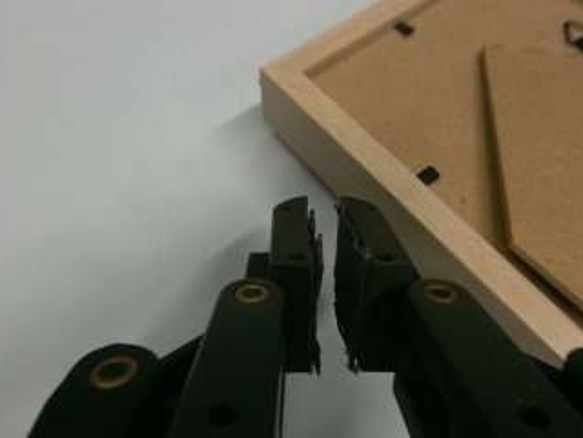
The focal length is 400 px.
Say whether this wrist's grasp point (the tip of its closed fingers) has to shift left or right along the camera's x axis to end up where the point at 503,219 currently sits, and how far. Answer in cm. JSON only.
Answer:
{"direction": "right", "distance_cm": 4.0}

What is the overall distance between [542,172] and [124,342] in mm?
119

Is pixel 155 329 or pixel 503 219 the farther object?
pixel 155 329

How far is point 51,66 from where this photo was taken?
0.528 feet

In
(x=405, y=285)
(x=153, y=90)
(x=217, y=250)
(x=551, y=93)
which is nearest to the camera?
(x=405, y=285)

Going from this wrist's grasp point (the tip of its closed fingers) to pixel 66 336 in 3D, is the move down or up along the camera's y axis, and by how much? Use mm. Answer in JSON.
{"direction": "down", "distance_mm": 27}

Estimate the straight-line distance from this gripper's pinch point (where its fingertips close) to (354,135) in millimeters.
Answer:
34

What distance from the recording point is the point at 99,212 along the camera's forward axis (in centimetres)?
13.3

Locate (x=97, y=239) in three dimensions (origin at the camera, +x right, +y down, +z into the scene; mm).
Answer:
(-64, 7, 129)

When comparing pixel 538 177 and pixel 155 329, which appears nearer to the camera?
pixel 538 177

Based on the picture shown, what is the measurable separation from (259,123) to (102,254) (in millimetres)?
72

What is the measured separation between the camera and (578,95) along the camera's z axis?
0.343ft

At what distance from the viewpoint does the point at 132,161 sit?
0.465ft

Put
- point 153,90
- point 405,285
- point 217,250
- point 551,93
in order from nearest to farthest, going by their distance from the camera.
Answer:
point 405,285 < point 551,93 < point 217,250 < point 153,90

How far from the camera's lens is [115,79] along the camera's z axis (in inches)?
6.24

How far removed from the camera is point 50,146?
14.4 centimetres

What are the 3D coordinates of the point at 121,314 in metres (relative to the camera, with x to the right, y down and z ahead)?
(-0.051, 0.029, 0.118)

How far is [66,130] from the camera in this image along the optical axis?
14.7cm

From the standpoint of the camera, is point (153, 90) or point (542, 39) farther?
point (153, 90)

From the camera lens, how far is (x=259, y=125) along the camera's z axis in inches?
5.88

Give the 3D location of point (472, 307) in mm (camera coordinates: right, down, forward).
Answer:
(30, 15, 66)

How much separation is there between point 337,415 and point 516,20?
0.432ft

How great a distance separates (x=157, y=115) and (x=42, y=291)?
2.89 inches

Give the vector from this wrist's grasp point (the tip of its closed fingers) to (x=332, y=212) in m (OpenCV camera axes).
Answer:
(0.006, -0.010, 0.019)

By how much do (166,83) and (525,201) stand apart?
13.4 cm

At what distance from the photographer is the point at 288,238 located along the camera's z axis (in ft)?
0.280

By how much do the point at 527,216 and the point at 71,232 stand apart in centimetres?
13.1
